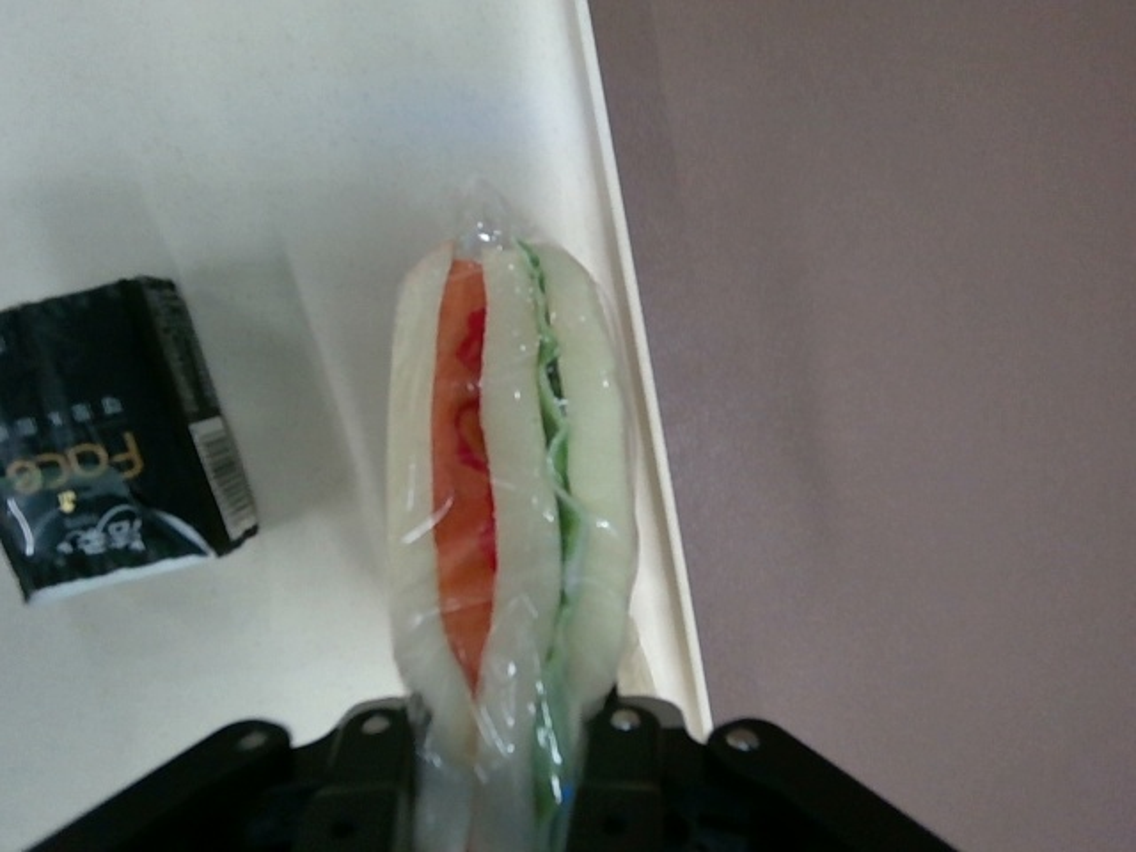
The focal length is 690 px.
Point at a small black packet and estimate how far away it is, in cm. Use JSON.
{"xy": [114, 444], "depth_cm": 16.3}
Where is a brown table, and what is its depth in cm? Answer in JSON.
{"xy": [888, 354], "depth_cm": 21.3}
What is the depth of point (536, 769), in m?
0.11
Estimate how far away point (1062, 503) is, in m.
0.23
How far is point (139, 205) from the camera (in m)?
0.19
